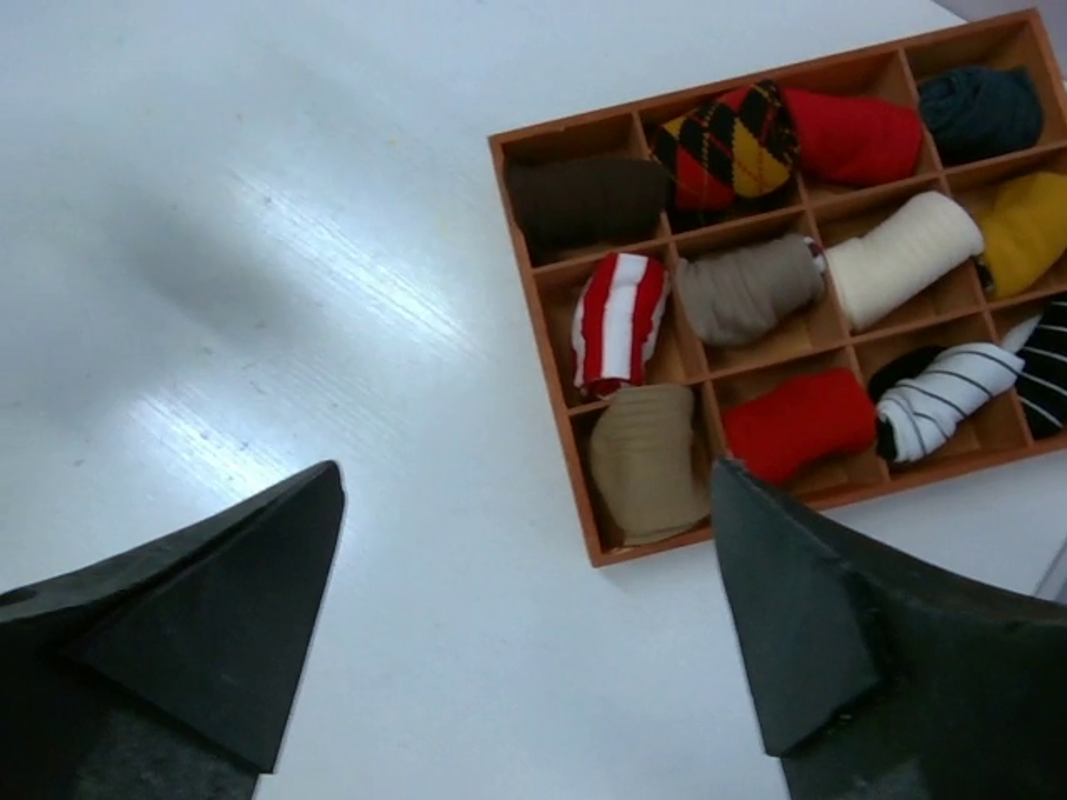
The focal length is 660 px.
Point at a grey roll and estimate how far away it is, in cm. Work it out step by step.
Pixel: (742, 287)
Endpoints: (681, 307), (823, 278)
Size in the image = √((823 − 681)² + (307 − 278)²) = 145 px
Physical size ≈ 8.5 cm
Depth = focal length × physical size / size in the image = 660 × 8.5 / 145 = 38.7 cm
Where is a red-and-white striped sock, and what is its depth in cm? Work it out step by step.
Pixel: (617, 320)
Endpoints: (598, 396), (633, 253)
Size in the image = √((633 − 598)² + (396 − 253)²) = 147 px
Physical size ≈ 8.5 cm
Depth = focal length × physical size / size in the image = 660 × 8.5 / 147 = 38.2 cm
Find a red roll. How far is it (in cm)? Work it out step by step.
Pixel: (796, 427)
Endpoints: (782, 384), (814, 461)
Size in the image = √((814 − 782)² + (461 − 384)²) = 83 px
Physical size ≈ 4.8 cm
Depth = focal length × physical size / size in the image = 660 × 4.8 / 83 = 38.2 cm
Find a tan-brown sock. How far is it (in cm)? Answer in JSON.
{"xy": [642, 464], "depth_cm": 36.0}
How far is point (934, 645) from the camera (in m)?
0.064
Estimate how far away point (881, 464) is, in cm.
37.0
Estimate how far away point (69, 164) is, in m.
0.443
